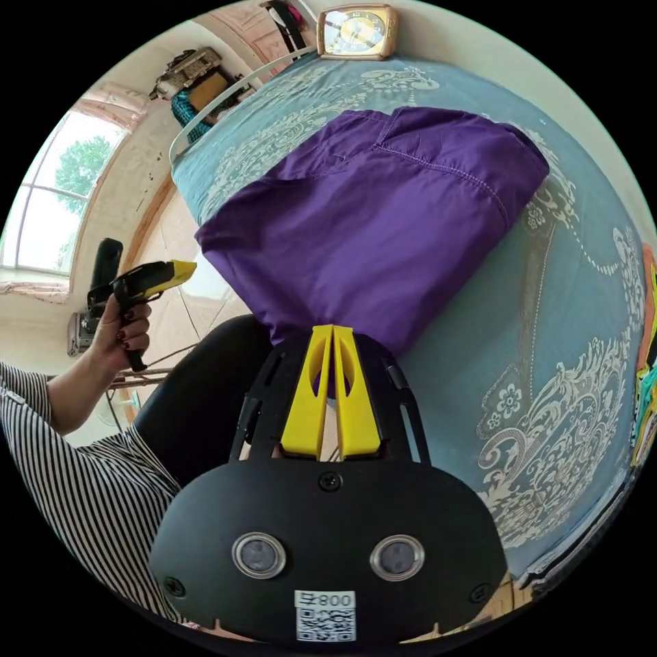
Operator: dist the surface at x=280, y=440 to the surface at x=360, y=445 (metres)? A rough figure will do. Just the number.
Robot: 0.03
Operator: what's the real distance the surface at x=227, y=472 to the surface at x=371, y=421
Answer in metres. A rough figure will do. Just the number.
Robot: 0.05
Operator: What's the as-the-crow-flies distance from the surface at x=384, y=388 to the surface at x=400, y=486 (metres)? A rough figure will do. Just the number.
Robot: 0.04
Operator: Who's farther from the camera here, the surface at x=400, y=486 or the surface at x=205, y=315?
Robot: surface at x=205, y=315
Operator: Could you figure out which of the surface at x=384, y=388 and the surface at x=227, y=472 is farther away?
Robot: surface at x=384, y=388
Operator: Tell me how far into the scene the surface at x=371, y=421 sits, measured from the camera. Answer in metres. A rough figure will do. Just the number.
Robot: 0.07
